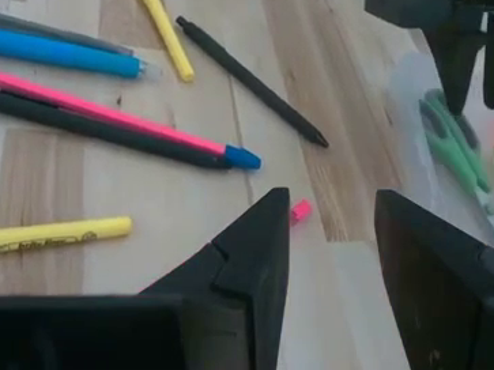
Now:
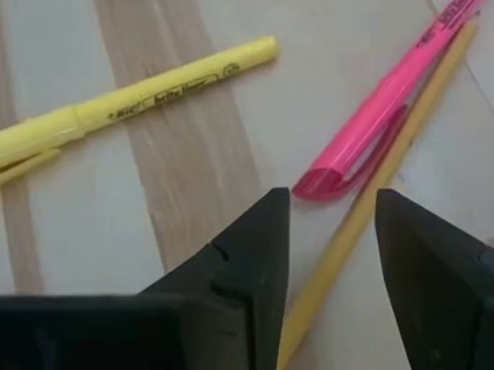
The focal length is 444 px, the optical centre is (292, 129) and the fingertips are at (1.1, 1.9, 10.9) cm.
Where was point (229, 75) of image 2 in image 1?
[86, 239]
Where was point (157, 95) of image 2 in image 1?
[22, 242]
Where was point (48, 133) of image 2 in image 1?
out of view
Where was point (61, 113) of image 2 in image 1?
out of view
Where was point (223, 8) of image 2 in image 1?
[102, 185]
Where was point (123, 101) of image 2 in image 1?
out of view
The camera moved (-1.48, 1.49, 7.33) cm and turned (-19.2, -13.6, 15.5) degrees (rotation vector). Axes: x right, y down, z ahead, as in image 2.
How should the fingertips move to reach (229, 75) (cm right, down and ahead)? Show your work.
Same point in image 1: (86, 239)
Lens distortion: small
With the camera's turn undone = (86, 239) rotated by (19.2, 13.6, -15.5) degrees = (222, 119)
Disparity in y = 119 - 75 = 44 px
Pixels from centre = 119 - 129 = -10 px
Depth = (focal length · move down - pixels from centre · move ahead) / disparity = (444 · 1.49 - (-10) · 7.33) / 44 = (661.56 - (-73.3)) / 44 = 734.86 / 44 = 16.7 cm
Right of the camera = (x - centre x) · depth / focal length = (229 - 292) · 16.7 / 444 = -2.4 cm
Down from the camera = (y - centre y) · depth / focal length = (75 - 129) · 16.7 / 444 = -2.0 cm
From the fingertips = (right, down, depth) - fingertips = (-2.4, -2.0, 16.7) - (1.1, 1.9, 10.9) = (-3.5, -3.9, 5.8) cm
Between the fingers? no
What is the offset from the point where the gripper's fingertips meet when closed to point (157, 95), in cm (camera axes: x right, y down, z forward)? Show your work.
Same point in image 1: (22, 242)
Lens distortion: small
With the camera's turn undone = (22, 242) rotated by (19.2, 13.6, -15.5) degrees = (173, 134)
Disparity in y = 134 - 95 = 39 px
Pixels from centre = 134 - 129 = 5 px
Depth = (focal length · move down - pixels from centre · move ahead) / disparity = (444 · 1.49 - 5 · 7.33) / 39 = (661.56 - 36.65) / 39 = 624.91 / 39 = 16.0 cm
Right of the camera = (x - centre x) · depth / focal length = (157 - 292) · 16.0 / 444 = -4.9 cm
Down from the camera = (y - centre y) · depth / focal length = (95 - 129) · 16.0 / 444 = -1.2 cm
From the fingertips = (right, down, depth) - fingertips = (-4.9, -1.2, 16.0) - (1.1, 1.9, 10.9) = (-6.0, -3.1, 5.1) cm
Between the fingers? no
